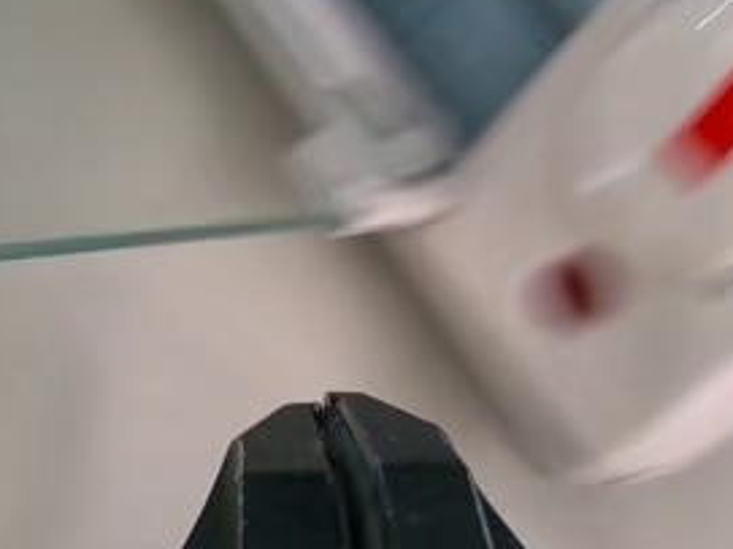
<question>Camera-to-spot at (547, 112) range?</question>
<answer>~7.7 inches</answer>
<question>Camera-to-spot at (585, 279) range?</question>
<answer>~7.5 inches</answer>
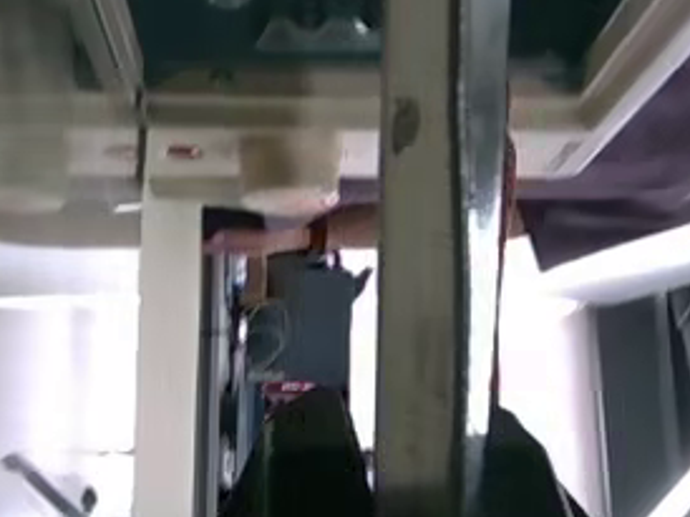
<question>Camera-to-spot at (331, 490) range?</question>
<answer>~2.8 inches</answer>
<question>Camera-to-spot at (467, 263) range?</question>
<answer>~2.5 inches</answer>
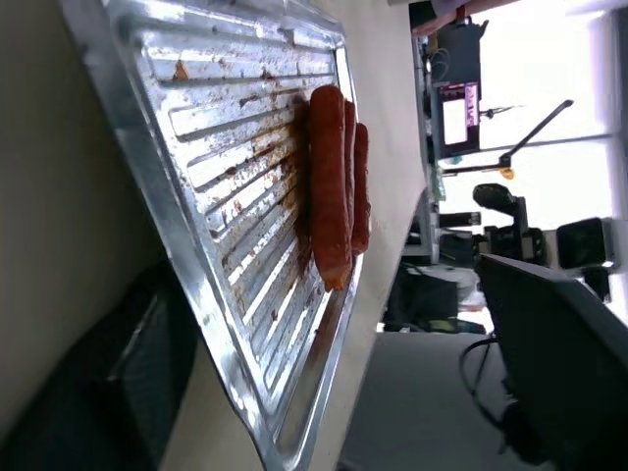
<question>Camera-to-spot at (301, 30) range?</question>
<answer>~6.8 inches</answer>
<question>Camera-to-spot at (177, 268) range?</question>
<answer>~2.7 inches</answer>
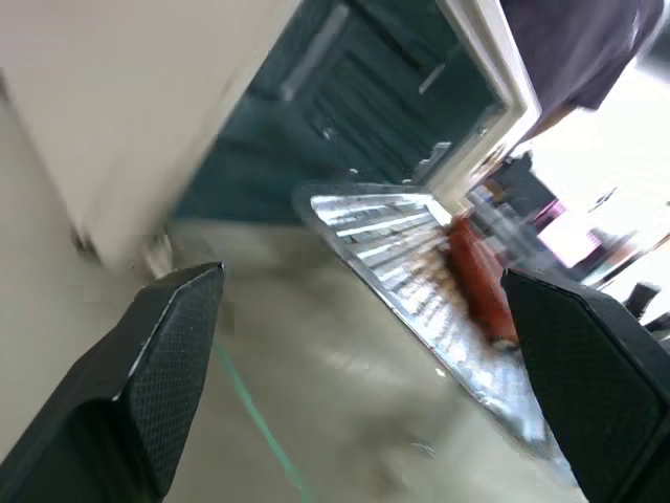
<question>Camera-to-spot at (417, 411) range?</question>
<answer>~10.8 inches</answer>
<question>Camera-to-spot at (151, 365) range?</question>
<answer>~2.5 inches</answer>
